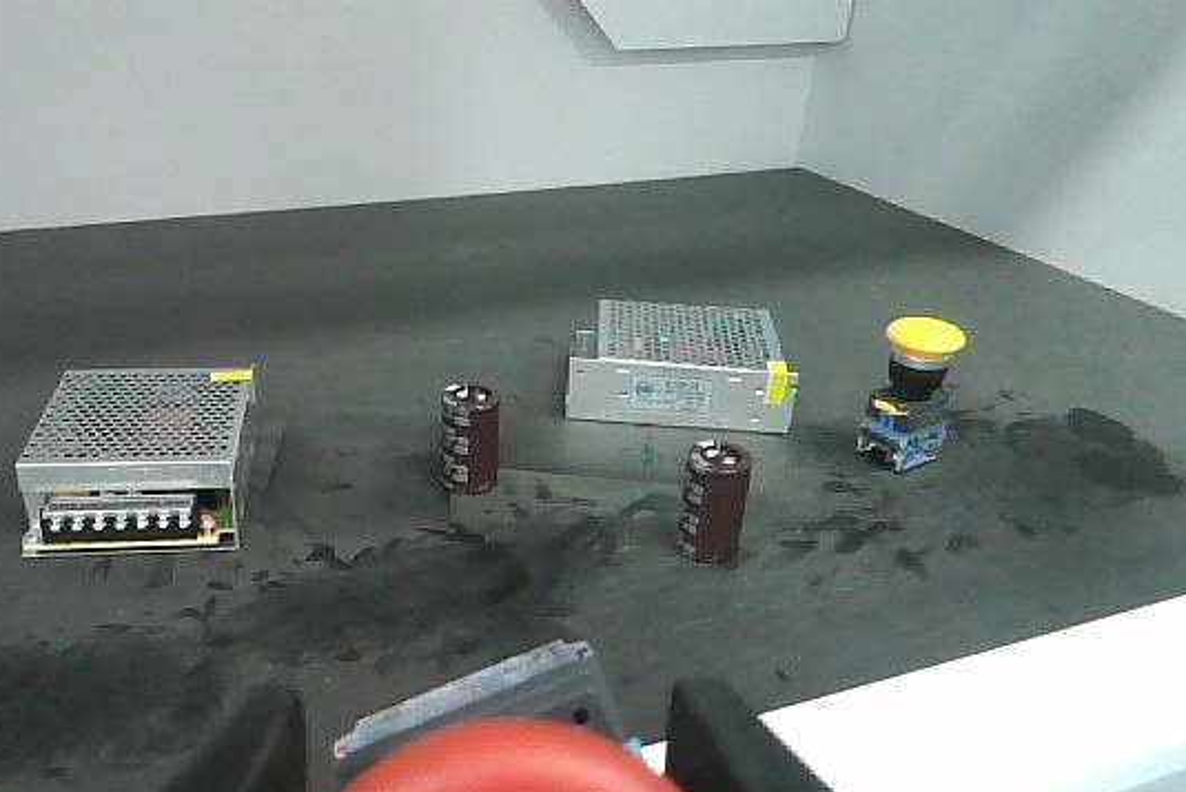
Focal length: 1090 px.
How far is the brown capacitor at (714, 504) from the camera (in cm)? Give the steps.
Actual span ≈ 5.5 cm
Endpoints: (707, 559), (722, 442)
Span in the image = √((722 - 707)² + (559 - 442)²) = 118 px
Distance = focal length · actual span / span in the image = 1090 · 5.5 / 118 = 50.8 cm
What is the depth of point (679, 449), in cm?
61.4
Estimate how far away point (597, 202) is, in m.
1.04
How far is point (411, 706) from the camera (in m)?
0.20
